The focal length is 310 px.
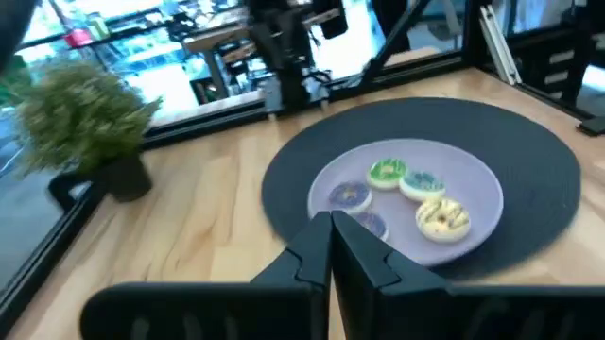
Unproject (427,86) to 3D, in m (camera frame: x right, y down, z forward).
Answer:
(0.235, -0.166, 0.583)

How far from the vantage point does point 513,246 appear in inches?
10.84

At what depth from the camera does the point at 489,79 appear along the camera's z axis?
1.810 ft

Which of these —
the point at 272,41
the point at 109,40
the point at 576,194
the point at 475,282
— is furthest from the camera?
the point at 109,40

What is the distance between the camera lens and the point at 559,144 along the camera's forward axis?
36.8cm

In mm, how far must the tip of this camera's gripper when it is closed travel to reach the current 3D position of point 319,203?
247

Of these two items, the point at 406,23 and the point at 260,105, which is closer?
the point at 406,23

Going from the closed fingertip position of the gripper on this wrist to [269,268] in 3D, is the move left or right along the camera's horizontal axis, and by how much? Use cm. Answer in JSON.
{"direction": "left", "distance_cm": 1.8}

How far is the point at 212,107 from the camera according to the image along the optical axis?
2.379 feet

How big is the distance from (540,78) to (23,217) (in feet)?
9.861

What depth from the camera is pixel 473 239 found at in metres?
0.270

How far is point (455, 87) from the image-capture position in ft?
1.819

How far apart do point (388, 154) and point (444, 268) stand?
16.9 centimetres

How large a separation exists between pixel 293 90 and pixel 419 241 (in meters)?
0.391

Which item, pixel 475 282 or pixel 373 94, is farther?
pixel 373 94

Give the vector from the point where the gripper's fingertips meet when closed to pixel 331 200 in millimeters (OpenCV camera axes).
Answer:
(21, 12, 245)

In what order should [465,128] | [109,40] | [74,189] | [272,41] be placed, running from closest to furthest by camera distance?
[272,41] → [465,128] → [74,189] → [109,40]

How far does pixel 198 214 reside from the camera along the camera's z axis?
0.425m

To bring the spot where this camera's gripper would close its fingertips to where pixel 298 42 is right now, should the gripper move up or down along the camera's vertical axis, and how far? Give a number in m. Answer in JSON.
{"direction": "up", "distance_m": 0.195}

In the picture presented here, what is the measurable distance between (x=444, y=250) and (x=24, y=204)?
10.159ft

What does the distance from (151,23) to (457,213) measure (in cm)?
381.3

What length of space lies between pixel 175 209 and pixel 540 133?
508 millimetres

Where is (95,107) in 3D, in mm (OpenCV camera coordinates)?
(-264, -84, 383)

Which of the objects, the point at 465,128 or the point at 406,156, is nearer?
the point at 406,156

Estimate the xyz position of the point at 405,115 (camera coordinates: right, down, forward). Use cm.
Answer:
(16.5, -9.5, 50.4)

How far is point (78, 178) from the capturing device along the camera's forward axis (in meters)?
0.517

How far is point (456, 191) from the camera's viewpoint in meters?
0.336
